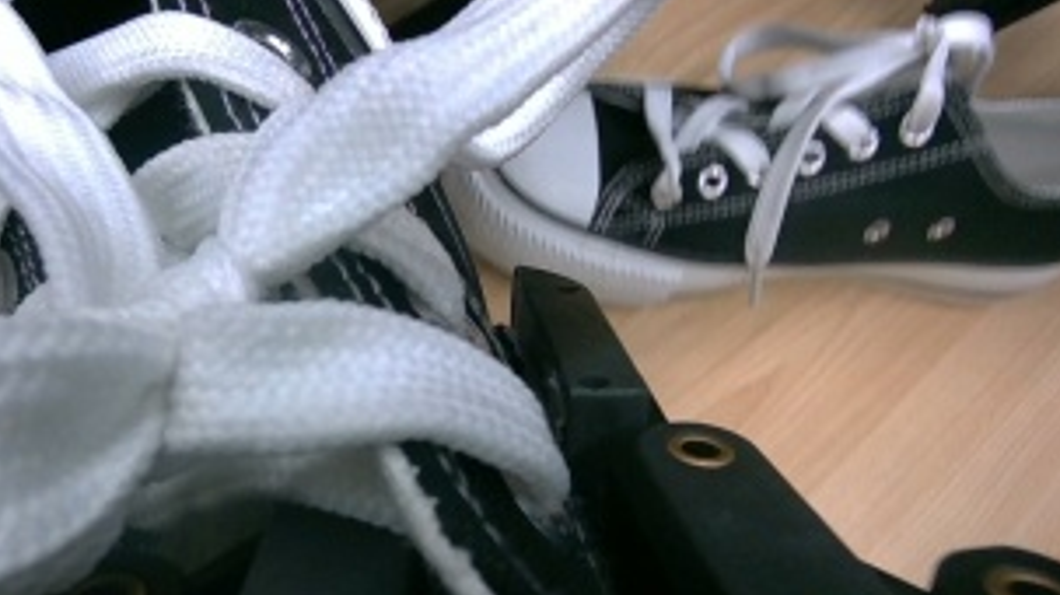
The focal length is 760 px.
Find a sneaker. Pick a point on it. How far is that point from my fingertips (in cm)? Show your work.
Where the fingertips would meet: at (491, 397), depth: about 11.4 cm
Sneaker: at (844, 169), depth: about 25.0 cm
Ahead = object depth - fingertip depth = 25.0 - 11.4 = 13.6 cm
Right of the fingertips: about 12.8 cm
Down from the fingertips: about -6.6 cm
Straight-line distance = sqrt(ahead^2 + right^2 + down^2) = sqrt(13.6^2 + 12.8^2 + (-6.6)^2) = 19.8 cm
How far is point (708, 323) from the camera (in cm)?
29.5
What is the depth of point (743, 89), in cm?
26.6
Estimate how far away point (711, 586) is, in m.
0.060
